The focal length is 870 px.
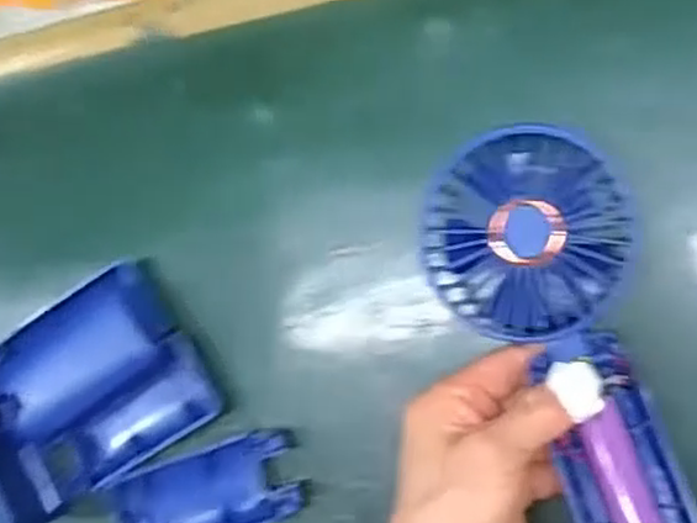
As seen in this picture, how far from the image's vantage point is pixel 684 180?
38.3 centimetres

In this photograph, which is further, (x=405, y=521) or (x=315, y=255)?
(x=315, y=255)

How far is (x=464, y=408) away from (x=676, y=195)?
140 millimetres

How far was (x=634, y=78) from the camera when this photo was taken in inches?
15.06

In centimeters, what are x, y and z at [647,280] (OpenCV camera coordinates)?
(13.7, 0.9, 39.1)

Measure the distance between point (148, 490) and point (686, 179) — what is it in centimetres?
29.5

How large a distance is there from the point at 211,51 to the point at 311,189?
0.08m

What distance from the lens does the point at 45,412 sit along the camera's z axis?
1.396 ft

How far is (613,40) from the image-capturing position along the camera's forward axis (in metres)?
0.38

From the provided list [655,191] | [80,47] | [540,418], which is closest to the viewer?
[540,418]

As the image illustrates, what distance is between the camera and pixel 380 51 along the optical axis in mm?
404

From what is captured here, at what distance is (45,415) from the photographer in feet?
1.40

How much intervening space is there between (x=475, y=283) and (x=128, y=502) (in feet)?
0.68

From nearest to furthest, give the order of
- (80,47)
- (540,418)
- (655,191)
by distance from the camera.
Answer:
(540,418) < (655,191) < (80,47)

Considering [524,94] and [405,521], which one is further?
[524,94]

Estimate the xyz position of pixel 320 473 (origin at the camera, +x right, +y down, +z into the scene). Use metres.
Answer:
(-0.013, 0.102, 0.412)

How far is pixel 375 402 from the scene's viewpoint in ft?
1.35

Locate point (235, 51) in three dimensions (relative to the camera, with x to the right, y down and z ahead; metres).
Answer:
(-0.052, -0.097, 0.416)

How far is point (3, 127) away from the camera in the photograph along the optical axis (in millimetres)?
450

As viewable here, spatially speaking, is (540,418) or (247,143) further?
(247,143)

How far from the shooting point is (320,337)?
41.7 cm

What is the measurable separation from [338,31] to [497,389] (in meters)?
0.18

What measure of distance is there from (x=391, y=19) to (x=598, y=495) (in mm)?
227
